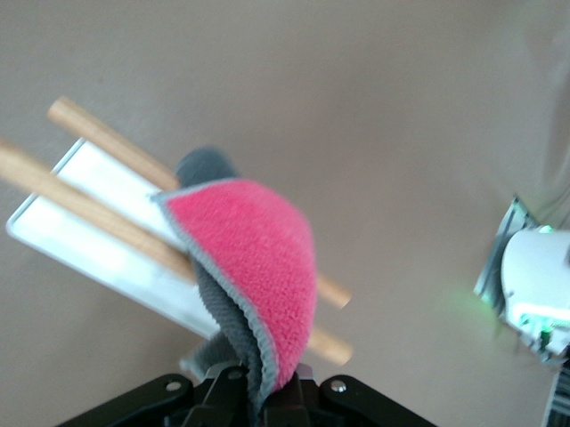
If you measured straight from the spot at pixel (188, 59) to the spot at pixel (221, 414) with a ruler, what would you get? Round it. Approximately 33 cm.
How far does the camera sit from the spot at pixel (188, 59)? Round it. 34 cm or so.
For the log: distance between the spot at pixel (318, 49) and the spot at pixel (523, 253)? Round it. About 42 cm apart.
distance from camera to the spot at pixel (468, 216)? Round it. I'd estimate 51 cm.
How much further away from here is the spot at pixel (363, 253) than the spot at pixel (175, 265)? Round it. Just about 23 cm.
